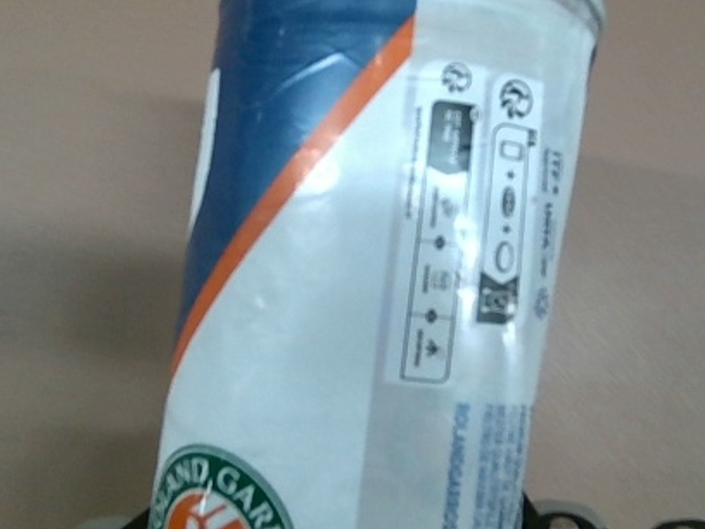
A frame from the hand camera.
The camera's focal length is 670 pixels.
What's the distance to the can at 381,322 from the camera position? Give it in cm. Write 'unknown' for anything that's not in the picture.
9.8 cm.
Find the depth of the surface at 657,434. Give it in cm.
22.4 cm.
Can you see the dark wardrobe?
Nope.
